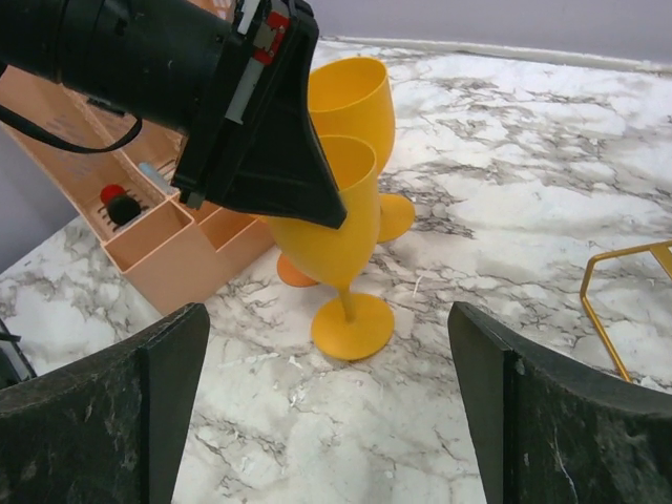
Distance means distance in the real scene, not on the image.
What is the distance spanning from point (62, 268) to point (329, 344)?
42.8 cm

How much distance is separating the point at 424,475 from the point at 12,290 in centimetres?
59.3

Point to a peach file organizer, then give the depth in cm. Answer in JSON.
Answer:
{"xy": [161, 247], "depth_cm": 43.4}

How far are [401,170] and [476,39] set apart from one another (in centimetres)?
31.9

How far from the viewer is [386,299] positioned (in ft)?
1.41

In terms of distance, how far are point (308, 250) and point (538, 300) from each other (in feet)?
0.69

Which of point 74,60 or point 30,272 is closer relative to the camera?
point 74,60

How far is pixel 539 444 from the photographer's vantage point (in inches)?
3.17

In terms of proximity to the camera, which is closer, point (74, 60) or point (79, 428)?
point (79, 428)

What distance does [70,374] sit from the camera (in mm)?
89

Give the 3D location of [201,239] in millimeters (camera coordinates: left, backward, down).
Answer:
(135, -460, -12)

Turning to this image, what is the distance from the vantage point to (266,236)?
0.51 m

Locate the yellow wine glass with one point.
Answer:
[323, 252]

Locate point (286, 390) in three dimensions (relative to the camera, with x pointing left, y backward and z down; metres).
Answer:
(0.043, -0.395, 0.120)

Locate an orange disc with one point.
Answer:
[295,275]

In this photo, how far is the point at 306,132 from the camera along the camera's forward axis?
0.23m

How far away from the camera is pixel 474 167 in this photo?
517mm

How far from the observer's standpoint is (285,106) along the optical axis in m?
0.22

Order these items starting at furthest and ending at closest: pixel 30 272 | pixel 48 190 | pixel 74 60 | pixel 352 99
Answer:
pixel 48 190
pixel 30 272
pixel 352 99
pixel 74 60

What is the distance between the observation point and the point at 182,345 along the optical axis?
0.13m
